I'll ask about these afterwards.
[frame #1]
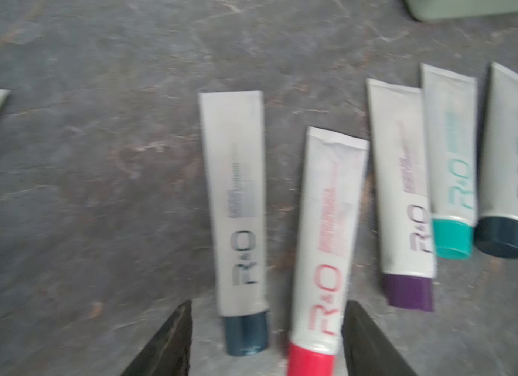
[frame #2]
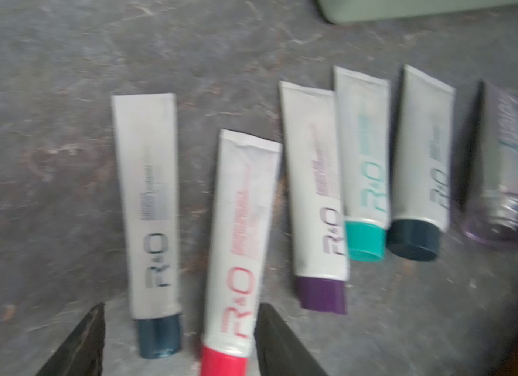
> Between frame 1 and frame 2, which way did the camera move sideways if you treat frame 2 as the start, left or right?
left
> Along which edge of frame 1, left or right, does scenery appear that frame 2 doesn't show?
left
